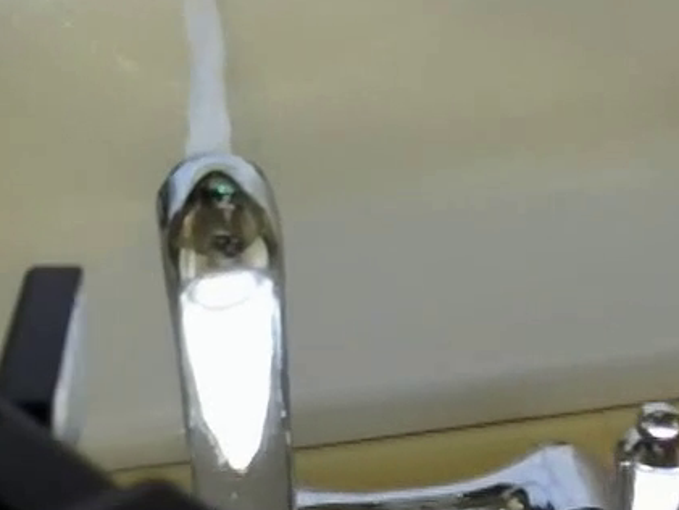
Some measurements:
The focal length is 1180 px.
What is the depth value of the sink seen at (424, 55) in centimetres?
Answer: 64.1
What is the depth value of the surface at (255, 423) in centimetres?
Answer: 29.6
What is the depth value of the surface at (360, 484) in centimetres?
Answer: 55.2
What is the depth value of the surface at (123, 334) in centimetres?
Answer: 60.1
What is the depth value of the surface at (621, 409) in centimetres?
Answer: 56.4
What is the depth value of the surface at (92, 317) in centimetres?
Answer: 61.5
I want to know how far the surface at (524, 380) is from the camera. Use centimetres.
Answer: 56.6
Camera-to-surface at (366, 44) range in centimetres?
Answer: 63.4
